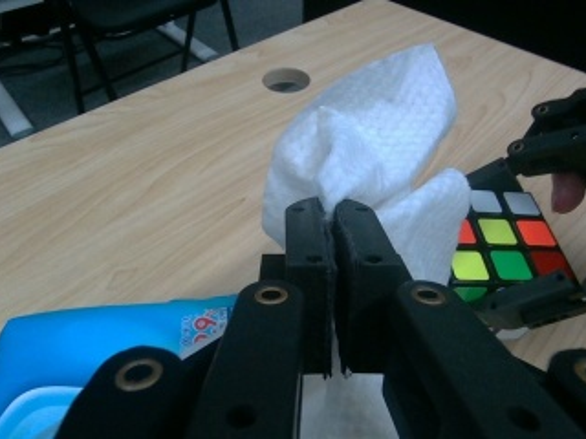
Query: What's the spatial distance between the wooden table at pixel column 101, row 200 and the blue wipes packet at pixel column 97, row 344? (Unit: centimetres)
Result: about 17.2 cm
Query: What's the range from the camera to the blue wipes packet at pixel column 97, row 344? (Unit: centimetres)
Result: about 15.7 cm
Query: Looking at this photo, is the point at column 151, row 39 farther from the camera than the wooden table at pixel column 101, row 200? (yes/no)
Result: yes
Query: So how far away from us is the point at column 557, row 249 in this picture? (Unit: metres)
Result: about 0.174 m
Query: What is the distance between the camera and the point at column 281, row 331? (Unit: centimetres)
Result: about 6.1 cm
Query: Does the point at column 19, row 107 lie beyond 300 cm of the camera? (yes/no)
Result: no
